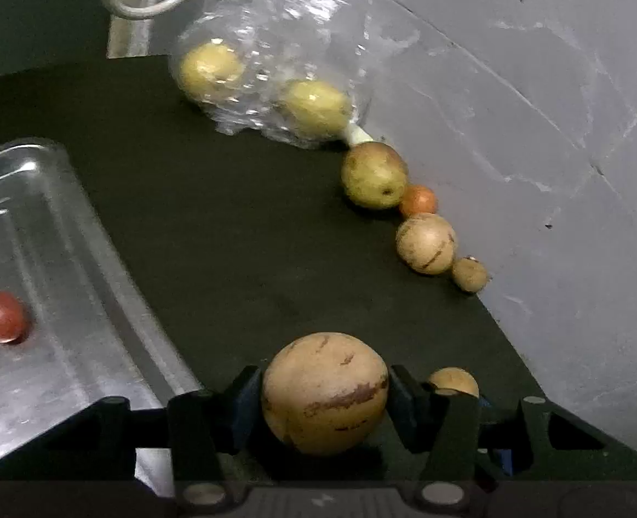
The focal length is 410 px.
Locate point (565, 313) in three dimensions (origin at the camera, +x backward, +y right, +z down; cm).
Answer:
(-25.3, 18.0, 3.8)

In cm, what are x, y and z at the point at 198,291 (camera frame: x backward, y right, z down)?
(-22.0, -6.8, 1.8)

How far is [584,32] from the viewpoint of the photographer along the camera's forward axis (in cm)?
19.0

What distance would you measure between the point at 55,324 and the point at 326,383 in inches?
5.64

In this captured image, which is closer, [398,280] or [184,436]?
[184,436]

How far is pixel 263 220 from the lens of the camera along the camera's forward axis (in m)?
0.271

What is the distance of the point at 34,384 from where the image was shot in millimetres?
151

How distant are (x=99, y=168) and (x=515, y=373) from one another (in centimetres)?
33.3

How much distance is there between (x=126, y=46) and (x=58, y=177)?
50.9cm

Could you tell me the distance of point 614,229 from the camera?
21.3cm

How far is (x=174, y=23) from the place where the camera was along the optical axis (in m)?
0.569

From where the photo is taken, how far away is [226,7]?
0.963 feet

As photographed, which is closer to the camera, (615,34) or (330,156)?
(615,34)

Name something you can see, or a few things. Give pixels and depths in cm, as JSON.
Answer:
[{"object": "dark green tabletop", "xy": [222, 238], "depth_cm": 25.0}, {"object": "small red round fruit", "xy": [4, 317], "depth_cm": 15.0}, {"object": "small orange fruit", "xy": [418, 200], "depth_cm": 31.4}, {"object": "grey wall", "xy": [567, 144], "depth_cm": 22.6}, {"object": "reddish blush", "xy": [374, 168], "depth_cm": 28.5}, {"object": "tan streaked round fruit", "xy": [426, 243], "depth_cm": 27.4}]

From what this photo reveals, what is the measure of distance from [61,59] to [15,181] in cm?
87.2

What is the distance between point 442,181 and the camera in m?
0.319

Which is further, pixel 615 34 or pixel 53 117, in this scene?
pixel 53 117

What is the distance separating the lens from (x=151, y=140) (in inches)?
11.13
